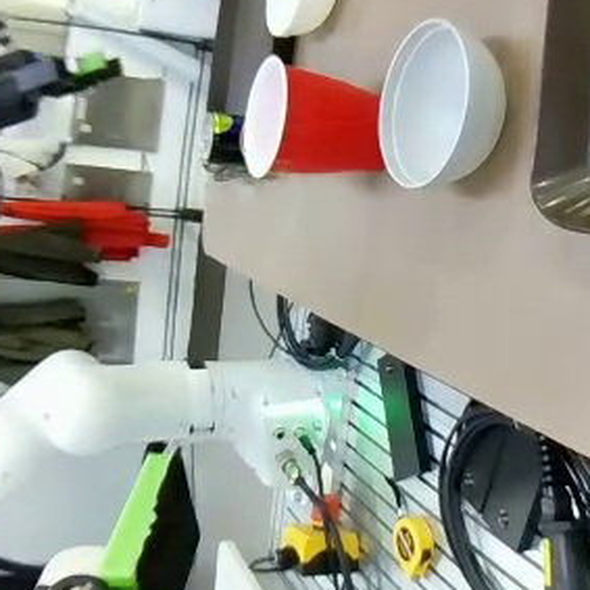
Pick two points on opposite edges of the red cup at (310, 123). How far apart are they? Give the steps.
Real span ~ 7.9 cm
Endpoints: (308, 72), (313, 171)
Span in the image = sqrt((313 - 308)**2 + (171 - 72)**2) = 99 px
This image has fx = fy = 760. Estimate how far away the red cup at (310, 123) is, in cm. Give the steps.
Distance from the camera = focal length * real span / span in the image = 760 * 7.9 / 99 = 60.6 cm
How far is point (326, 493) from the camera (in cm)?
97.3
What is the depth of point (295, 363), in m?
1.039
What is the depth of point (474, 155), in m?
0.464
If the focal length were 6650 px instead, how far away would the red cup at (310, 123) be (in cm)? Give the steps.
Distance from the camera = focal length * real span / span in the image = 6650 * 7.9 / 99 = 530.7 cm
